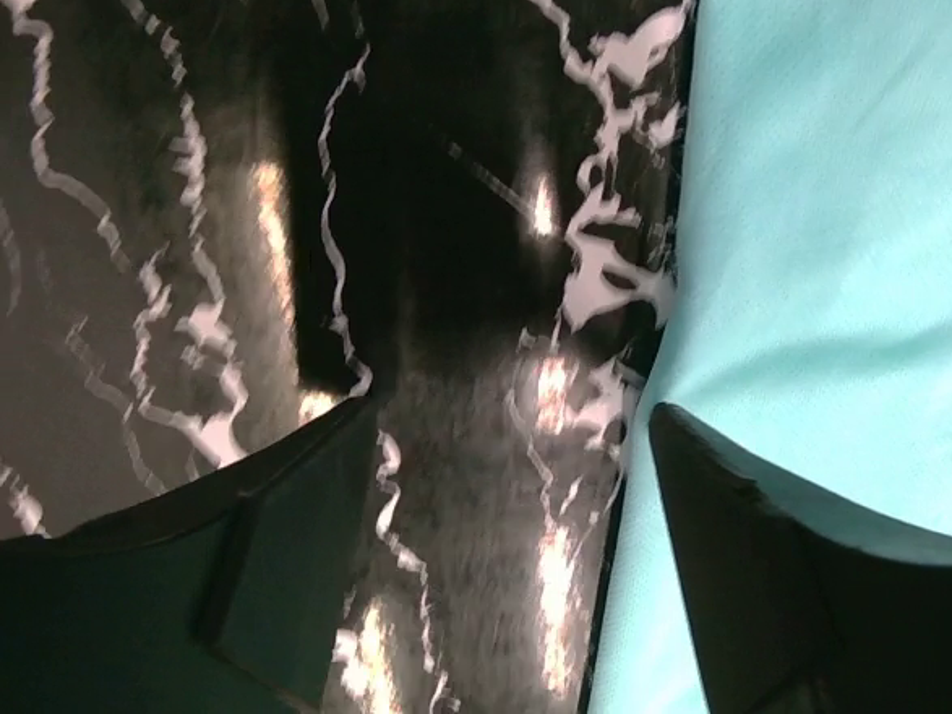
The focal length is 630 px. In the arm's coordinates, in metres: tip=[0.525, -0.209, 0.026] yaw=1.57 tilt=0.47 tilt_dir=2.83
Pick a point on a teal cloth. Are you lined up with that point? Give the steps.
Teal cloth: pixel (852, 331)
Spot straight below the gripper: (508, 394)
Offset right in the image ≈ 0.081 m
Offset up in the image ≈ 0.018 m
Image right, in the arm's axes = (cos(yaw), sin(yaw)) = (cos(1.57), sin(1.57)) = (0.001, 1.000)
Image up, in the arm's axes = (-sin(yaw), cos(yaw)) = (-1.000, 0.001)
Move = offset right · image right + offset up · image up = 0.081 · (0.001, 1.000) + 0.018 · (-1.000, 0.001) = (-0.018, 0.081) m
New position = tip + move = (0.525, -0.209) + (-0.018, 0.081) = (0.507, -0.128) m
Distance to move = √((-0.018)² + 0.081²) = 0.083 m
Lined up (within 0.02 m)? 0.083 ≥ 0.02, so no
